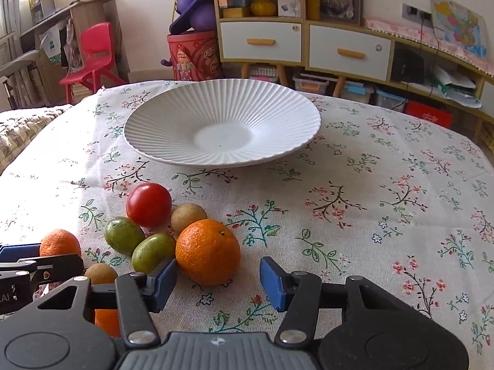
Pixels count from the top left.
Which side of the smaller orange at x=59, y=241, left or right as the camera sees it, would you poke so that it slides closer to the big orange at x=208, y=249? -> Left
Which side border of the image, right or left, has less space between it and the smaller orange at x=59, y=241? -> Left
